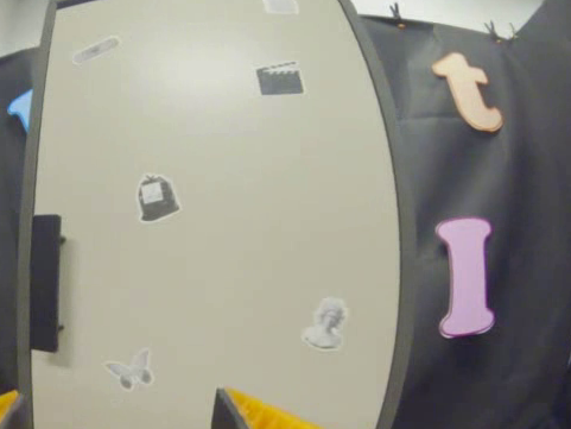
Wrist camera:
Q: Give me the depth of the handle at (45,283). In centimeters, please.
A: 28.2
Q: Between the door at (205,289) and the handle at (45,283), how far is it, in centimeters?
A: 14.7
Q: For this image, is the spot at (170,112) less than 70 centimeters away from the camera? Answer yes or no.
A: yes
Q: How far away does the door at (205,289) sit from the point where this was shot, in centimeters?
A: 32.0
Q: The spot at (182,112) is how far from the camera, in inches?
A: 13.8
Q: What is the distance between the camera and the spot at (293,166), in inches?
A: 13.6
